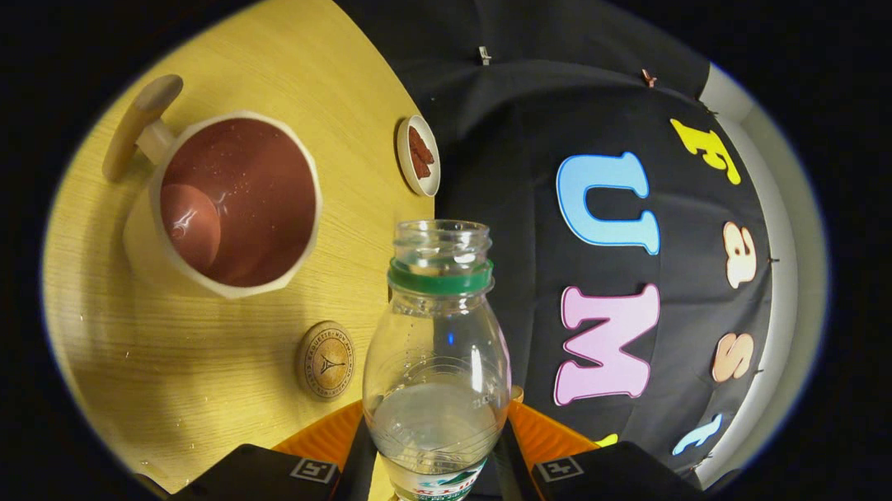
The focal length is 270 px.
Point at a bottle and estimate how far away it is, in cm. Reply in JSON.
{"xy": [435, 397], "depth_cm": 8.8}
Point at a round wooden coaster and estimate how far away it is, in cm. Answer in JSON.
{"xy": [326, 348], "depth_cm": 25.6}
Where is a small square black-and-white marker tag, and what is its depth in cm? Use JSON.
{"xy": [560, 469], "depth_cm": 6.3}
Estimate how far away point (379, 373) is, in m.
0.095
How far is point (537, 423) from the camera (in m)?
0.102
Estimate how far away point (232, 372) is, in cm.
15.4
